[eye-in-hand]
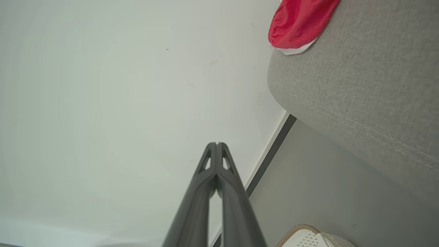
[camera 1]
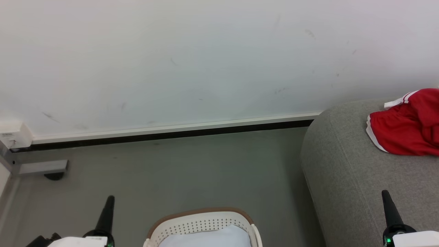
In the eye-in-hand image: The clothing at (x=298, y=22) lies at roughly 0.23 m from the camera.
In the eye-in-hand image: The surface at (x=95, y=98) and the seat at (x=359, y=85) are 0.75 m apart.
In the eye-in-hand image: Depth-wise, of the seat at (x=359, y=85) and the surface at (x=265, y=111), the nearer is the seat at (x=359, y=85).
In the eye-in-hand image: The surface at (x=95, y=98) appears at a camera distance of 0.61 m.
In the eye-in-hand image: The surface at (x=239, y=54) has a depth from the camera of 0.60 m.
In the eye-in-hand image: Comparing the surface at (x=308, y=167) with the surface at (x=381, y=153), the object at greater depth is the surface at (x=308, y=167).
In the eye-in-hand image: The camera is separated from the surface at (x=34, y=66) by 0.54 m.
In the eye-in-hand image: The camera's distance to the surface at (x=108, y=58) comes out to 0.56 m.
